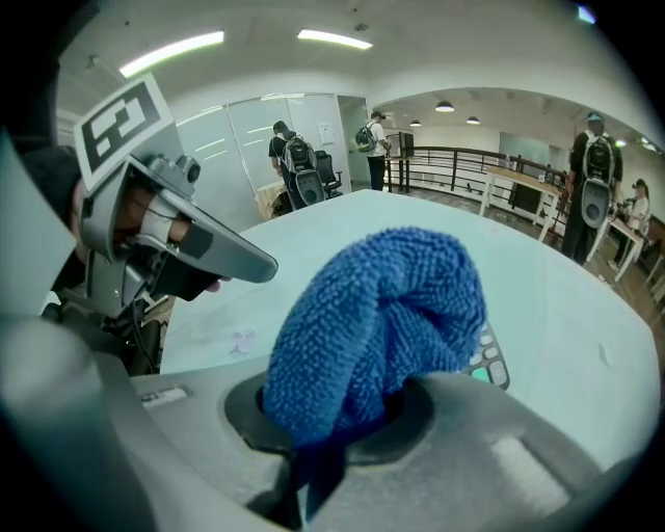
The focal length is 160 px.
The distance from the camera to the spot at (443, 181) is 275 cm.
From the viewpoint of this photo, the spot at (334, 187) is 273 cm away.
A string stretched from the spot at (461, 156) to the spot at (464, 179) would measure 49 cm.
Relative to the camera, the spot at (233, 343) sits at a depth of 18 cm.
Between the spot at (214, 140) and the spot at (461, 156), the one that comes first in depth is the spot at (214, 140).
